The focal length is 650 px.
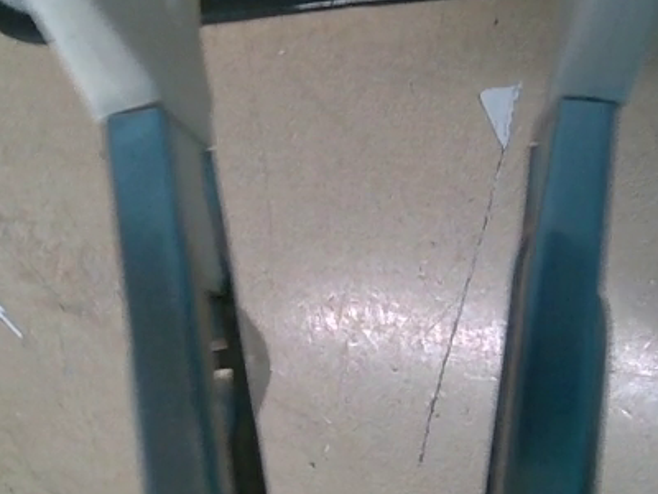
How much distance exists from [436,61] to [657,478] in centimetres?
11.8

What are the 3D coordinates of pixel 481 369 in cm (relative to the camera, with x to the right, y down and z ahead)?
(4.2, 3.4, 17.3)

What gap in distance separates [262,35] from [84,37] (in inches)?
4.24

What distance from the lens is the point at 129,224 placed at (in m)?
0.07

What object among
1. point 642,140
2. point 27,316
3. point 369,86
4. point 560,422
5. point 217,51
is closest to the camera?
point 560,422

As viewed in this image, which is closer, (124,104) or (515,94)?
(124,104)

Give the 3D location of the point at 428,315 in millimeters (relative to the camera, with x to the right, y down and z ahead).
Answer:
(27, 19, 176)

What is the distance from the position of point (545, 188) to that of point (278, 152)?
0.407 feet

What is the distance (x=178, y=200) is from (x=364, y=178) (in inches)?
4.15

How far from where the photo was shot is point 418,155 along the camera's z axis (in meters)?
0.16

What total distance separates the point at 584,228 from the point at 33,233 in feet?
0.78

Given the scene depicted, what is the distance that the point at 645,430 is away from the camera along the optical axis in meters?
0.15

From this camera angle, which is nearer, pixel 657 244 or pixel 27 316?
pixel 657 244

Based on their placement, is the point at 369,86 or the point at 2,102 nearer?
the point at 369,86

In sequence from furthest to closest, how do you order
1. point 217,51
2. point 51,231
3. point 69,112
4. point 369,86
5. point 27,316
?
1. point 27,316
2. point 51,231
3. point 69,112
4. point 217,51
5. point 369,86

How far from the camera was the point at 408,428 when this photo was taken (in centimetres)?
19.2

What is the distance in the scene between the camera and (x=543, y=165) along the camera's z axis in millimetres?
69

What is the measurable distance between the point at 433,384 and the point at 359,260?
0.04 meters

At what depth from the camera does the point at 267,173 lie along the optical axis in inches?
7.45

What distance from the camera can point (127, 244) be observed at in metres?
0.07

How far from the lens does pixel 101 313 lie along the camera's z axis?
0.25 m

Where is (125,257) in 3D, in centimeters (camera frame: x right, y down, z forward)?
(-2.2, 0.1, 7.1)

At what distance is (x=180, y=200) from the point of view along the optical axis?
2.83 inches
